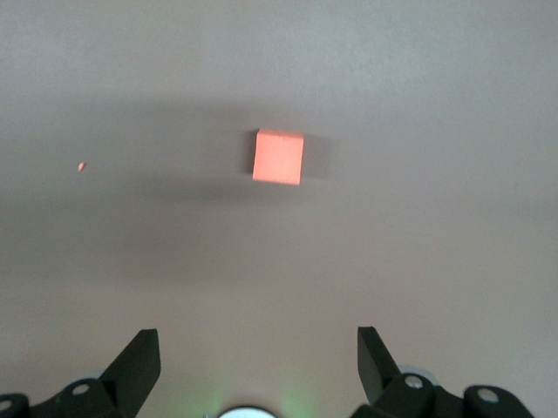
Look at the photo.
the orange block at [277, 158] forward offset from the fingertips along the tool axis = 29.0 centimeters
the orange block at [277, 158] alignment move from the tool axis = Right: 0.9 centimeters; up: 9.5 centimeters
